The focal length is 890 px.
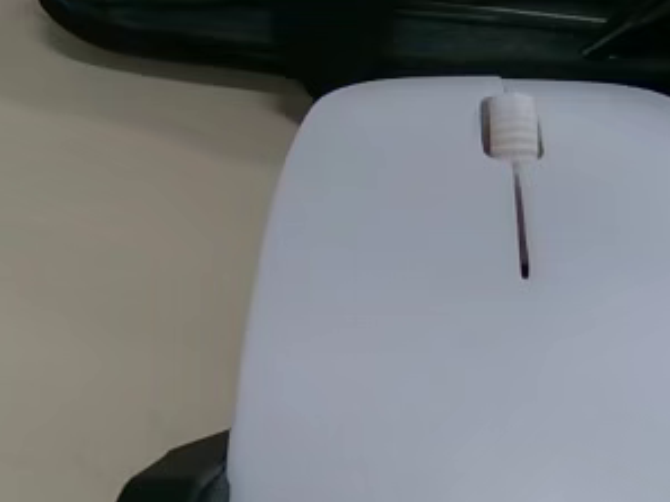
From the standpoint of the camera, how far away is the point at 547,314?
8.6cm

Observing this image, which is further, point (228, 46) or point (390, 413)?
point (228, 46)

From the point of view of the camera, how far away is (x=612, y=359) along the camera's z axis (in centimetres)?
8.1

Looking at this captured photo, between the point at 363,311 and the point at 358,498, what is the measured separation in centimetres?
2.1

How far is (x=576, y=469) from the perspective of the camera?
74 millimetres

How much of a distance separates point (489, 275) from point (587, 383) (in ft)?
0.054

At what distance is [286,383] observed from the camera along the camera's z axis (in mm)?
83

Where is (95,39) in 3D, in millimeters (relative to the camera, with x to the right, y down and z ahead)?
(-83, -72, 330)

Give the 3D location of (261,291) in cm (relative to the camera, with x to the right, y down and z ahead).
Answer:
(-0.7, 0.4, 9.3)

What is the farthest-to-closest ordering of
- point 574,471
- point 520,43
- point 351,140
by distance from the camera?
point 520,43
point 351,140
point 574,471

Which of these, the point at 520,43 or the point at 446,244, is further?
the point at 520,43

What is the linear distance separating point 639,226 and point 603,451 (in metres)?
0.031

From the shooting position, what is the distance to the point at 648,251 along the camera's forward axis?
0.093 meters

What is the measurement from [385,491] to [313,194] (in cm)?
4.2

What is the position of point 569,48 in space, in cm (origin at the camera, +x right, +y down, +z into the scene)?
(7.1, -6.1, 27.2)

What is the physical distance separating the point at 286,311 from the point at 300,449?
1.7 cm

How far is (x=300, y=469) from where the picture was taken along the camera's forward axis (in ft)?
0.252

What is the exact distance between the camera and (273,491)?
2.99 inches

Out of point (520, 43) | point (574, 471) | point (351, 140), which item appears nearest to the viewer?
point (574, 471)

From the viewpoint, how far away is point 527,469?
2.91 inches

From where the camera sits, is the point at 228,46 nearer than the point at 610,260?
No

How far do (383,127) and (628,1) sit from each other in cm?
17.8

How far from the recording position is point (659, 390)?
79 mm
